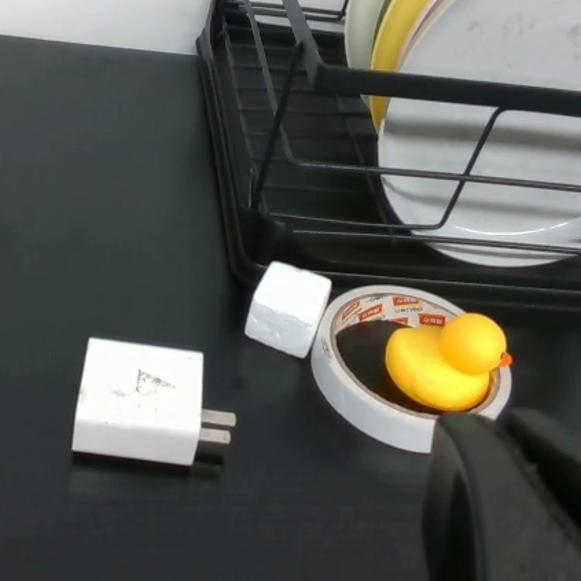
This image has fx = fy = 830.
How much jaw opening does the charger require? Round it. Tell me briefly.

I'd say 5cm.

From the image, estimate how long the charger really is. Round it. Tell me briefly.

Roughly 7cm at its longest.

Distance of the toy duck from the lens? Round it. Tell me briefly.

40cm, roughly.

